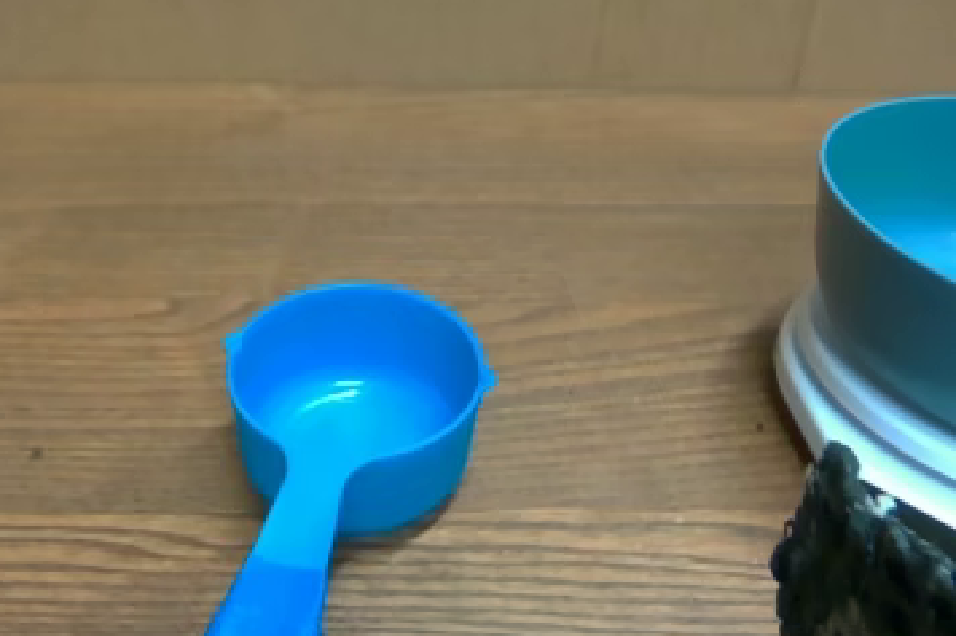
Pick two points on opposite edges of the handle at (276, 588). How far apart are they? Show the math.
True span ≈ 2.4 cm
Opposite edges: (240, 570), (321, 611)
Span in the image = √((321 − 240)² + (611 − 570)²) = 91 px
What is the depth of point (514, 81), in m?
0.620
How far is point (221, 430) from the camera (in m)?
0.329
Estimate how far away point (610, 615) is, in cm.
26.6
